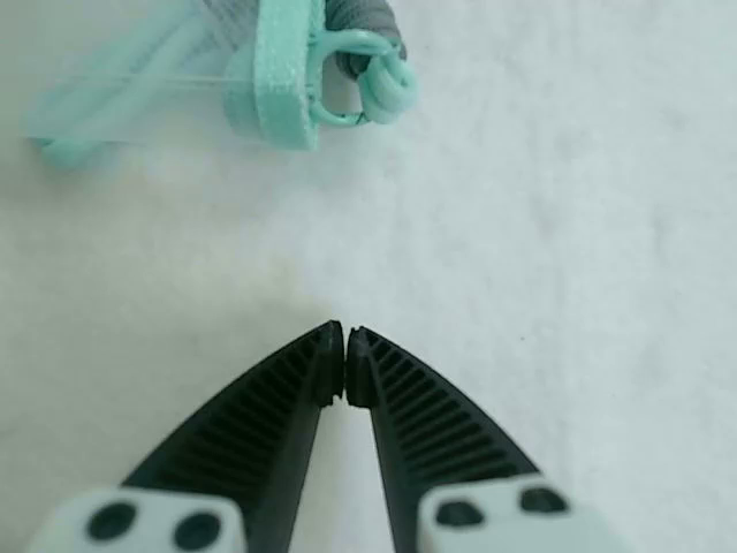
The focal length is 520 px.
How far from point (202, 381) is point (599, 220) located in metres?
0.127

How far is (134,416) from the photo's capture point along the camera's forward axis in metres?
0.141

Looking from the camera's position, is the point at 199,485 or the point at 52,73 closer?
the point at 199,485

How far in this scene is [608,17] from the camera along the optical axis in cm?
16.7

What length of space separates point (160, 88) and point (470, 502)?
0.444 ft

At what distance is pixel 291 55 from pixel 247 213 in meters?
0.052

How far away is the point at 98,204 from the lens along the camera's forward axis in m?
0.148

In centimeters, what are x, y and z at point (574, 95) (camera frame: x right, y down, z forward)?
(6.1, -5.7, 16.4)

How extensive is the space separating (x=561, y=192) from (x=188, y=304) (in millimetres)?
116

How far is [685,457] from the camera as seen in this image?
15.5 cm

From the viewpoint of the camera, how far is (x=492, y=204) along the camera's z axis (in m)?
0.159

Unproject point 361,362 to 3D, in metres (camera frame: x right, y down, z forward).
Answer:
(-0.004, 0.020, 0.120)

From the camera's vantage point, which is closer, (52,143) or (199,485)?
(199,485)

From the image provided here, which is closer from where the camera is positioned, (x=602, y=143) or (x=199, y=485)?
(x=199, y=485)

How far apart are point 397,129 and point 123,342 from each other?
0.329ft

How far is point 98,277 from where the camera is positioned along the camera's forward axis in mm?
145

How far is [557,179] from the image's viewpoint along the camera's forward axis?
161 mm

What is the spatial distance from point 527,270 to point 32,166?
0.479ft

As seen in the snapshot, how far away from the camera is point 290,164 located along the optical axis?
0.155 meters

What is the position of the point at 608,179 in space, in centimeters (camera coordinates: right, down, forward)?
(7.1, -3.0, 16.2)

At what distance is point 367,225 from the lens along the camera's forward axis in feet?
0.508
